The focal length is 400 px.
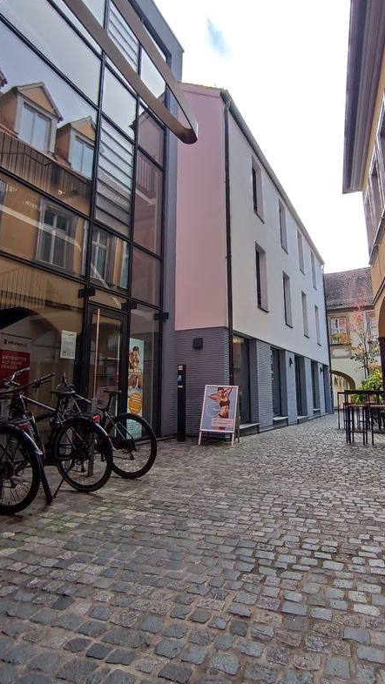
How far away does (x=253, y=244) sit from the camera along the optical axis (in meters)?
11.2

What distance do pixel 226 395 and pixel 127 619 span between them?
6.13 metres

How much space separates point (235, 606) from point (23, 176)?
5807mm

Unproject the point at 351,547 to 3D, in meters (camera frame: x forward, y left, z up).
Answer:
(2.81, -1.10, -1.41)

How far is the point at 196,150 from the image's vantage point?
9930mm

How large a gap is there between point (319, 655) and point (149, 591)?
919 mm

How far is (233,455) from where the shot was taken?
670 centimetres

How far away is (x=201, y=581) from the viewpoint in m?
2.34

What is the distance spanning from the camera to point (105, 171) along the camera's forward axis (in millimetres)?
7286

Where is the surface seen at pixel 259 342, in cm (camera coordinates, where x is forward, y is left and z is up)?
(1076, -181, 2)

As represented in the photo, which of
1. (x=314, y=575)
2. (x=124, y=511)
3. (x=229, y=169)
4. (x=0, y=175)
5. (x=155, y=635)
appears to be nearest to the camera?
(x=155, y=635)

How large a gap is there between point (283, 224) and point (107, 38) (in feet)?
44.4

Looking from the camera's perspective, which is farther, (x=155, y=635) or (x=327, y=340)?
(x=327, y=340)

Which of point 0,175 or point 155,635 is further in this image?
point 0,175

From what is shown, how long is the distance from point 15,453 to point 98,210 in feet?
16.0

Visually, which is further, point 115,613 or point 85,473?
point 85,473

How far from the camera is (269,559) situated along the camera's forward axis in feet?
8.66

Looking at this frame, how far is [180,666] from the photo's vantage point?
5.45ft

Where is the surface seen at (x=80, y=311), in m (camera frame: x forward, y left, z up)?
(6.48, 1.81, 0.52)

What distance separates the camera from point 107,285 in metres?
7.09

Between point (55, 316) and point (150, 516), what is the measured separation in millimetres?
3656

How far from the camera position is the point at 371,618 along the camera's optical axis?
78.1 inches

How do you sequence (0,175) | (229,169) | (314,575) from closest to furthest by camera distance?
(314,575) → (0,175) → (229,169)
